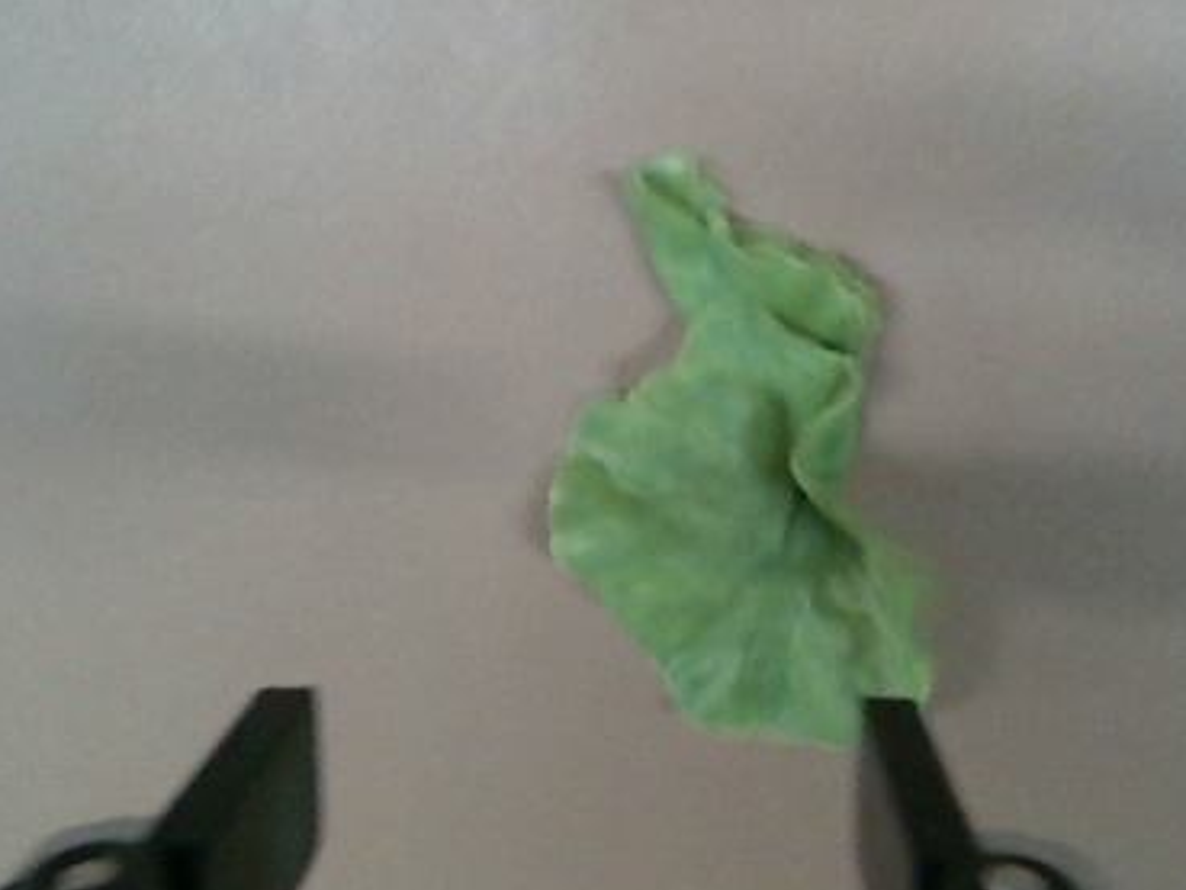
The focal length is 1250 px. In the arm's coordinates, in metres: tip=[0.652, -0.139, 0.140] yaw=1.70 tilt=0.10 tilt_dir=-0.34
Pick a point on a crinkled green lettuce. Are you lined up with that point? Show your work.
Crinkled green lettuce: pixel (702, 515)
Spot straight below the gripper: (648, 472)
Gap right in the image ~ 0.013 m
Gap up in the image ~ -0.011 m
Image right, in the arm's axes = (cos(yaw), sin(yaw)) = (cos(1.70), sin(1.70)) = (-0.129, 0.992)
Image up, in the arm's axes = (-sin(yaw), cos(yaw)) = (-0.992, -0.129)
Move = gap right * image right + gap up * image up = 0.013 * (-0.129, 0.992) + (-0.011) * (-0.992, -0.129) = (0.009, 0.014) m
New position = tip + move = (0.652, -0.139) + (0.009, 0.014) = (0.661, -0.125) m
Length of the move = sqrt(0.009**2 + 0.014**2) = 0.017 m
Lined up (within 0.02 m)? 0.017 < 0.02, so yes
